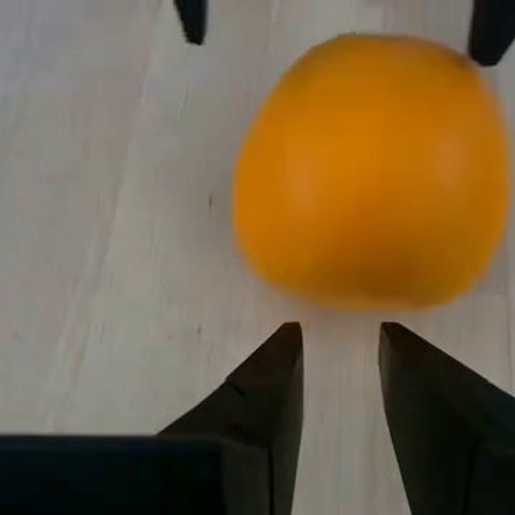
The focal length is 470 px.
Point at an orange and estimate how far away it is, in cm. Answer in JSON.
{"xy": [371, 169], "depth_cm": 11.1}
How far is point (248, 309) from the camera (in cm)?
16.2
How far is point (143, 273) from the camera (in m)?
0.165
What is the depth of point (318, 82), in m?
0.117
